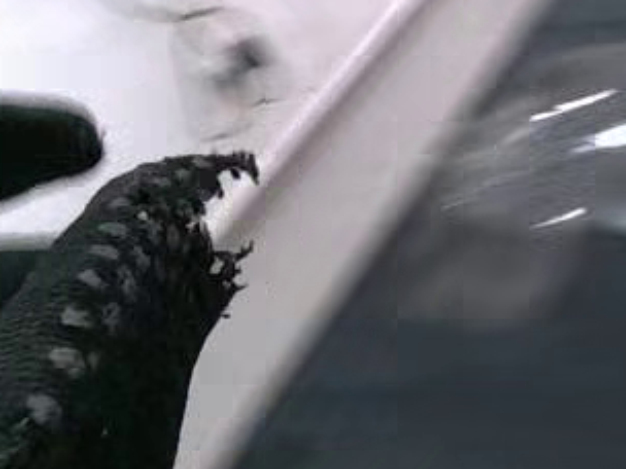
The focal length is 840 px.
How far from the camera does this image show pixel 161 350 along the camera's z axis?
0.08m

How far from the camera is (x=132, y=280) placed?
0.253 feet

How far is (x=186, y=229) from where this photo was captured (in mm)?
89

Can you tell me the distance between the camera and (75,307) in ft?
0.23

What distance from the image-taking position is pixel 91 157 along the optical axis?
18.7 centimetres
